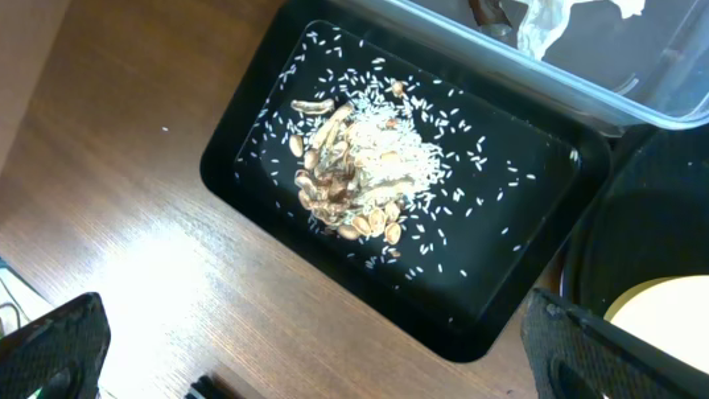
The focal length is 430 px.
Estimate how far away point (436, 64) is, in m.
0.342
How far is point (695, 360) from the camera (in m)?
0.284
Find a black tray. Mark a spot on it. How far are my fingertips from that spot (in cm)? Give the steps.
Where the fingertips would meet: at (315, 314), depth ~ 9.5 cm
Black tray: at (452, 307), depth ~ 33.9 cm
Ahead = object depth - fingertip depth = 33.9 - 9.5 = 24.4 cm
Right of the fingertips ~ 10.6 cm
Down from the fingertips ~ 8.1 cm
Distance = sqrt(ahead**2 + right**2 + down**2) = sqrt(24.4**2 + 10.6**2 + 8.1**2) = 27.8 cm
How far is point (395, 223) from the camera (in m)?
0.354
